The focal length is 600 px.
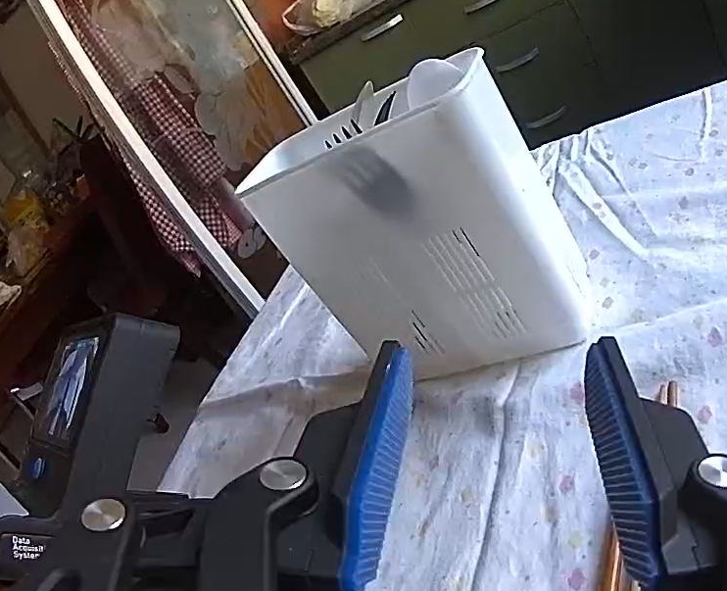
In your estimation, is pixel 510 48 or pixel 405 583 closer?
pixel 405 583

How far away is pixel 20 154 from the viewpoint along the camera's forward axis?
10.261ft

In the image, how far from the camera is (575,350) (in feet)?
1.028

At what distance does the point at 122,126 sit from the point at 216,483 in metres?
0.955

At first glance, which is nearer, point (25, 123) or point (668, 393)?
point (668, 393)

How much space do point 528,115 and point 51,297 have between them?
1.779m

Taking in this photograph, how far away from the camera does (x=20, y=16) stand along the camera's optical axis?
2.558 metres

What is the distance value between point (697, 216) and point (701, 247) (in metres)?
0.032

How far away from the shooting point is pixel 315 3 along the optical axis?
183.1 cm

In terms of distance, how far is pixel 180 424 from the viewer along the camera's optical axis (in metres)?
2.185

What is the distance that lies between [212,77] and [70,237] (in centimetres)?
98.8

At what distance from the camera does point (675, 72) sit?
5.520 feet

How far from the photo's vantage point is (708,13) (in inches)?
59.13

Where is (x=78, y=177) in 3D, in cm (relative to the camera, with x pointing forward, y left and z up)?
(240.1, 126.4, 46.0)

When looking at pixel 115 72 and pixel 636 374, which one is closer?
pixel 636 374

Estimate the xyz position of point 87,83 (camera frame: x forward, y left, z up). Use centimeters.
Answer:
(108.8, 58.1, 39.9)

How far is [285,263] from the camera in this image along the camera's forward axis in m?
1.539

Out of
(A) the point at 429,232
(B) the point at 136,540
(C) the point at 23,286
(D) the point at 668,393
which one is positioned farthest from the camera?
(C) the point at 23,286

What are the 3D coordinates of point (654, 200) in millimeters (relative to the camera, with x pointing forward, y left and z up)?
(362, -191, 61)

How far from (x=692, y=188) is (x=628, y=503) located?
0.335 m

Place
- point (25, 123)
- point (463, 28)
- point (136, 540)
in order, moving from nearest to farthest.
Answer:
point (136, 540), point (463, 28), point (25, 123)

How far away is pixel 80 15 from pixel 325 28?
0.930 metres

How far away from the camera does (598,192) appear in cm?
41.2
